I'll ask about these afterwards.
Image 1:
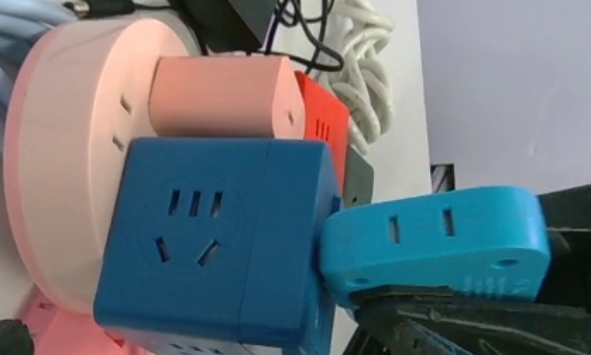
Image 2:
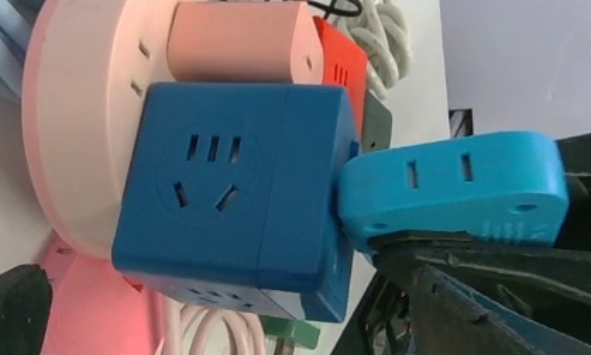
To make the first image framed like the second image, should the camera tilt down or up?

Down.

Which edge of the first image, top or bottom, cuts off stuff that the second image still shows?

Bottom.

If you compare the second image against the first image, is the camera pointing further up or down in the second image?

Down.

